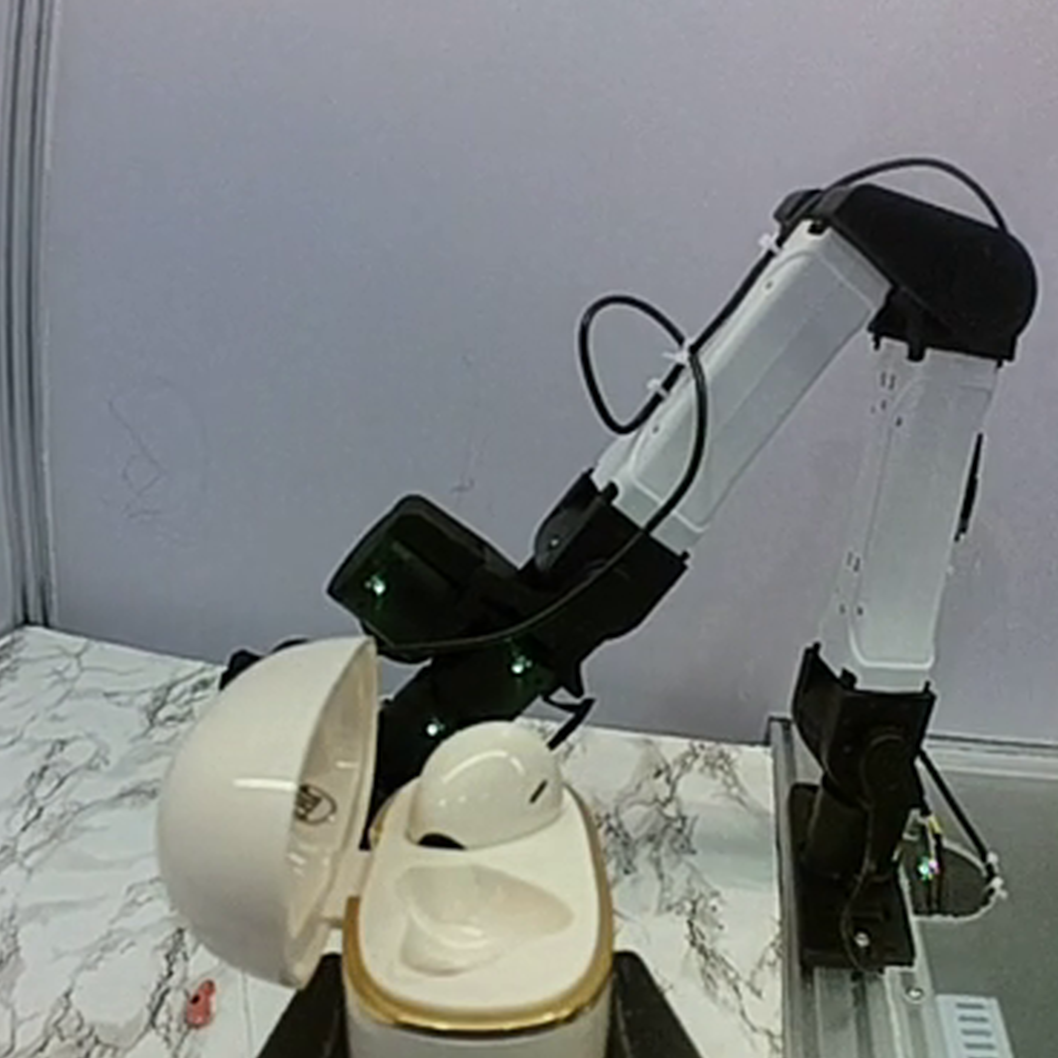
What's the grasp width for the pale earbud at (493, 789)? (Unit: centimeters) 1.5 cm
